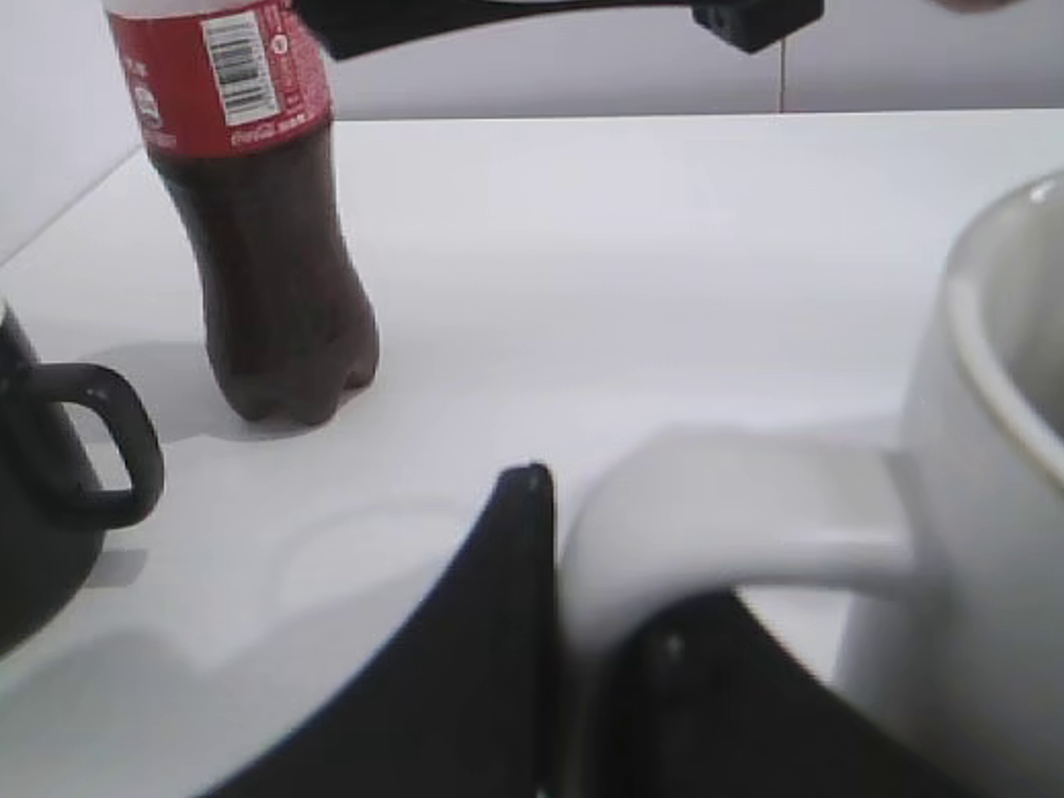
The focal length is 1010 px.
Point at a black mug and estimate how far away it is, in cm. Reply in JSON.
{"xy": [5, 505], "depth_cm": 28.2}
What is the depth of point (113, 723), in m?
0.27
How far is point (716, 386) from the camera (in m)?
0.38
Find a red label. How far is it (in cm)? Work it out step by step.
Pixel: (228, 81)
Edges: (130, 91), (322, 66)
Size in the image = √((322 − 130)² + (91 − 66)²) = 194 px
Real size ≈ 5.8 cm
Depth = focal length × real size / size in the image = 1010 × 5.8 / 194 = 30.2 cm
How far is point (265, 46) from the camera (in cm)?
30.5
